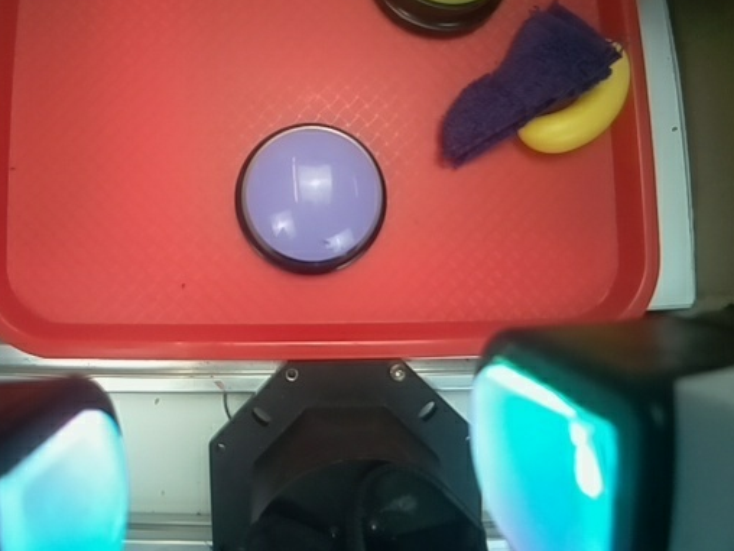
to get centred horizontally in the frame, the tray at (x=127, y=55) needs to go right.
If the button were picked up and set down at the tray at (x=127, y=55), it would have traveled across the image to the left.
the on-screen vertical direction for getting the tray at (x=127, y=55) to the button is down
